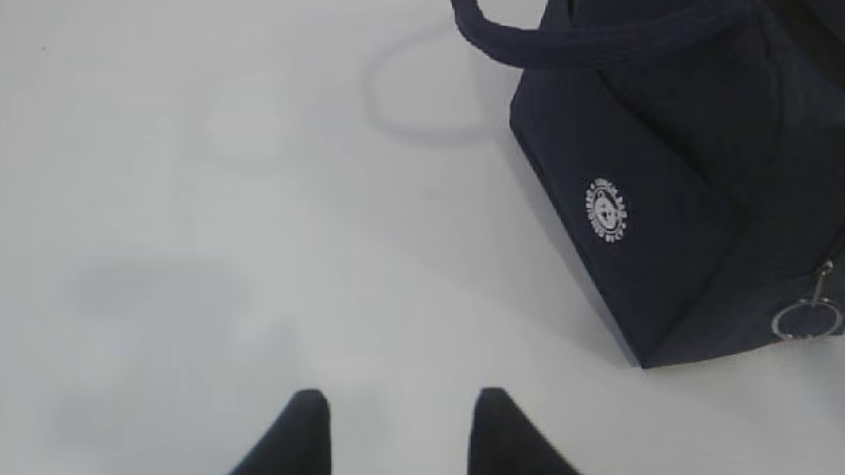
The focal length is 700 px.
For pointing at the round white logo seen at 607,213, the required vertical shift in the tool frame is down.
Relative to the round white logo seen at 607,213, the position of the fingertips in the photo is lower.
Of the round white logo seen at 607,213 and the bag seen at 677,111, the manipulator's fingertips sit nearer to the bag.
